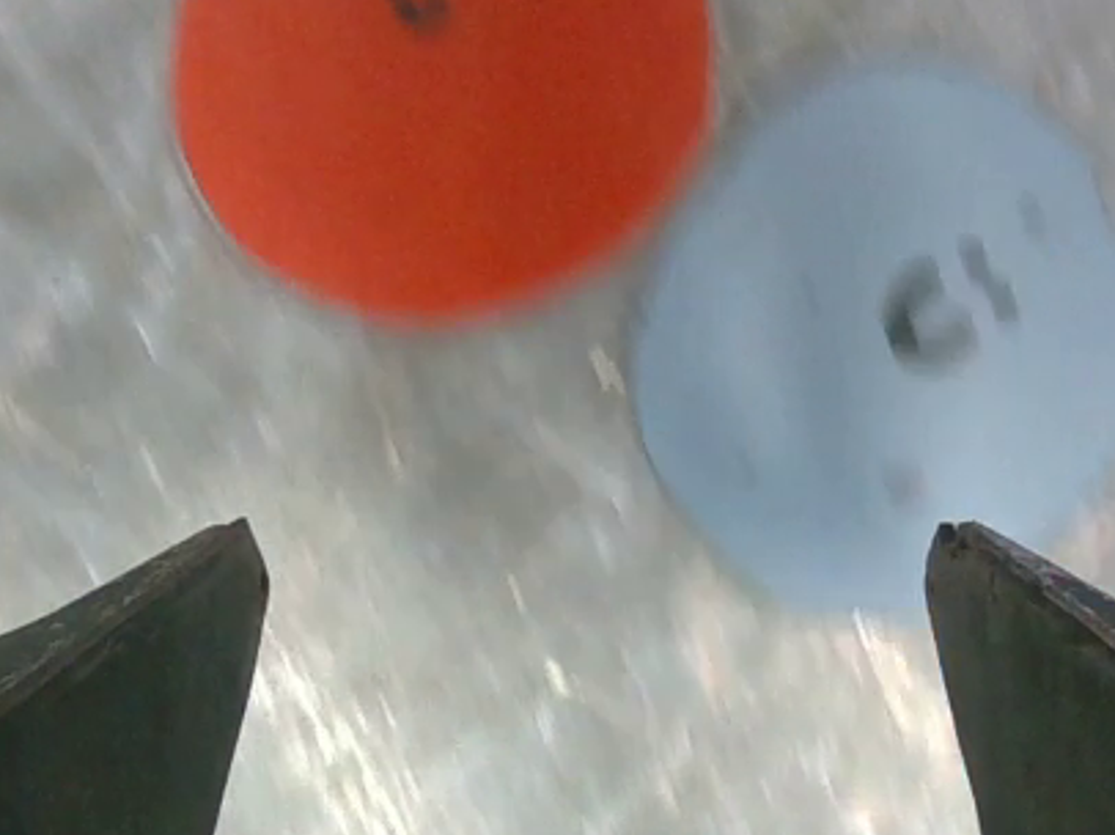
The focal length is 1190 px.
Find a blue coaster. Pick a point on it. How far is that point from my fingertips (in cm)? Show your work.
Where the fingertips would meet: at (591, 547), depth ≈ 15.0 cm
Blue coaster: at (896, 352), depth ≈ 19.2 cm
Ahead = object depth − fingertip depth = 19.2 − 15.0 = 4.2 cm
Right of the fingertips ≈ 4.9 cm
Down from the fingertips ≈ -2.7 cm
Straight-line distance = √(ahead² + right² + down²) = √(4.2² + 4.9² + (-2.7)²) = 7.0 cm
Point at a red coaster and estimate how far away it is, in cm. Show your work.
Pixel: (443, 105)
Edge pixels: (177, 76), (709, 76)
Apparent size = 709 − 177 = 532 px
Actual size ≈ 8.4 cm
Depth = focal length × actual size / apparent size = 1190 × 8.4 / 532 = 18.8 cm
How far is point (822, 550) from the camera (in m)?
0.197
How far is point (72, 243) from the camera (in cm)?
19.1
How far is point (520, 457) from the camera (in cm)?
19.6
